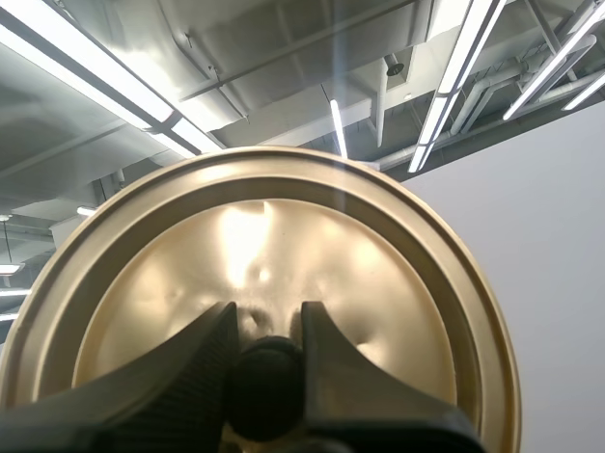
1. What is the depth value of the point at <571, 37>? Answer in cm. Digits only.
253
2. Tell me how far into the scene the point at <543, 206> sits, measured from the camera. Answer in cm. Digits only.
80
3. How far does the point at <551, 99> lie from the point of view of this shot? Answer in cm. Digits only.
369
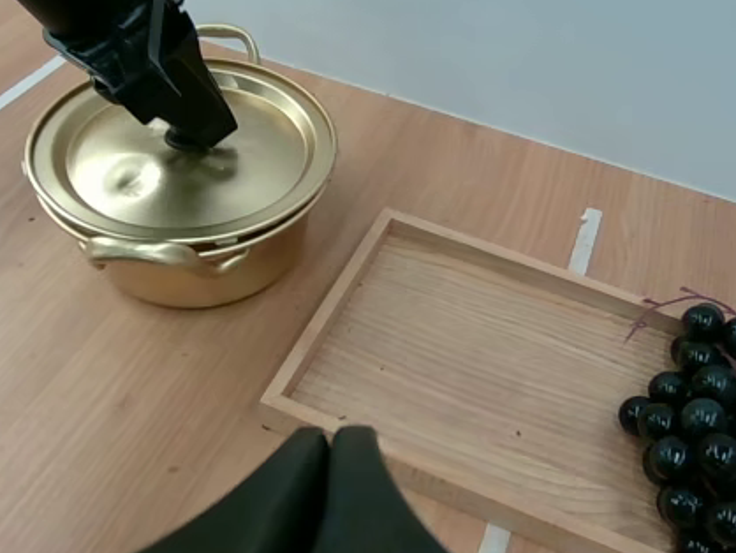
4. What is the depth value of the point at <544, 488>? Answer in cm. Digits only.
34
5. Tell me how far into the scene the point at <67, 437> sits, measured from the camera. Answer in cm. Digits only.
36
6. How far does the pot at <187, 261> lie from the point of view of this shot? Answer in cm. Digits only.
34
